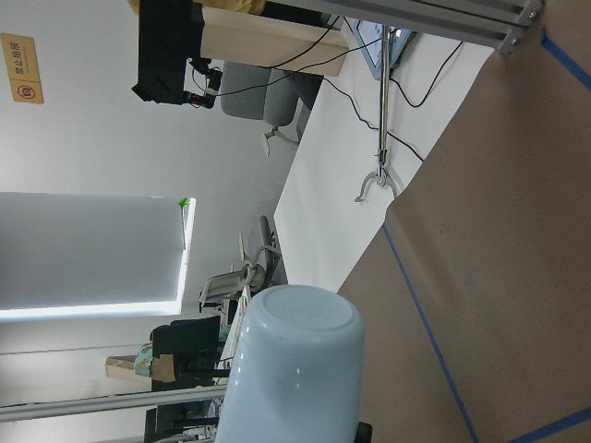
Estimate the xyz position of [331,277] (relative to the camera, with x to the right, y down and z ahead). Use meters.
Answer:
(0.103, 0.167, 1.245)

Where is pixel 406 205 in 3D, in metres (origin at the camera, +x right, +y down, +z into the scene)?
(0.188, -0.025, 0.729)

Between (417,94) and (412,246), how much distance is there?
0.35 meters

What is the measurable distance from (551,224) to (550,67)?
0.576ft

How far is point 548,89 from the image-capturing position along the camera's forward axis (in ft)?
1.57

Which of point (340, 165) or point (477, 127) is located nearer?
point (477, 127)

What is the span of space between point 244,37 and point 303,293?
99.3cm

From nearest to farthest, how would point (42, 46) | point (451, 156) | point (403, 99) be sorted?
point (451, 156) < point (403, 99) < point (42, 46)

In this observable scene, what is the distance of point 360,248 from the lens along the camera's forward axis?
1090mm

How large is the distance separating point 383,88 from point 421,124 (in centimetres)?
12.8

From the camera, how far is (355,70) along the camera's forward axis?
1.14m

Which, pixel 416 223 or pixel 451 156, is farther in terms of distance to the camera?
pixel 416 223

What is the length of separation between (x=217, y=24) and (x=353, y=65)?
1.201 ft

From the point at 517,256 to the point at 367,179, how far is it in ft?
1.82

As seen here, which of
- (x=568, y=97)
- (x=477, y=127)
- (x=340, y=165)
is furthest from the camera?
(x=340, y=165)

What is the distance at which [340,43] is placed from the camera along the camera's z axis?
46.00 inches

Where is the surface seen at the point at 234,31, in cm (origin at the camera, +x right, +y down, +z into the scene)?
(-15.8, -47.8, 108.2)

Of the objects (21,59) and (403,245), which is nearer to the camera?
(403,245)

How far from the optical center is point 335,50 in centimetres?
116.9

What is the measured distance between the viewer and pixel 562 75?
46.2 cm

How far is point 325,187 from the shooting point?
130.0 centimetres

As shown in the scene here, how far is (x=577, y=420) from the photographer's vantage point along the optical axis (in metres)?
0.44

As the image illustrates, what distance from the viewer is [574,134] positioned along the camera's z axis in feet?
1.47
